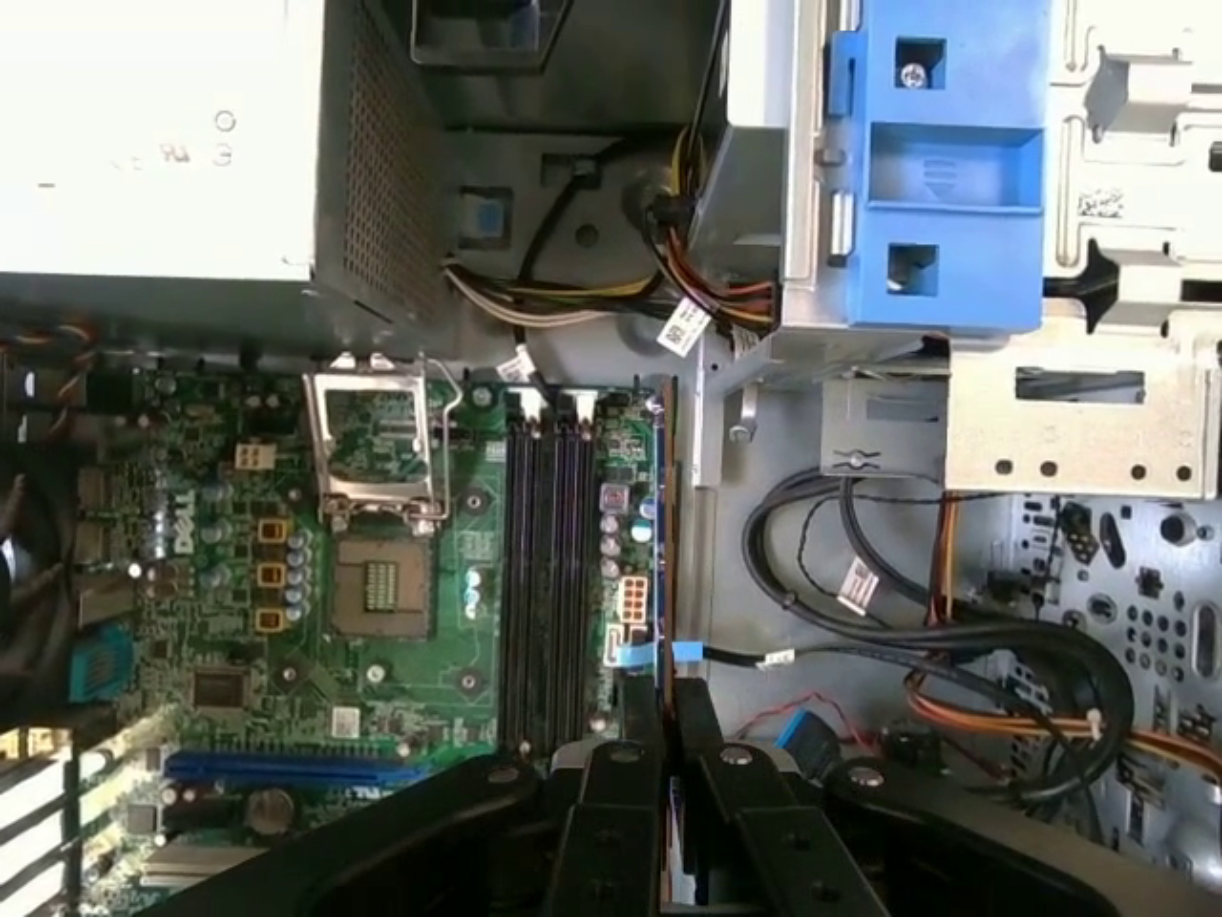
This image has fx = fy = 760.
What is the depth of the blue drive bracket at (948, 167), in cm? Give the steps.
Real size ≈ 4.1 cm
Endpoints: (846, 167), (1043, 167)
Size in the image = 1043 − 846 = 197 px
Depth = focal length × real size / size in the image = 760 × 4.1 / 197 = 15.8 cm
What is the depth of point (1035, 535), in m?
0.309
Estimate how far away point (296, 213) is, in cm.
16.8
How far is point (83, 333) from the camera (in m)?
0.251
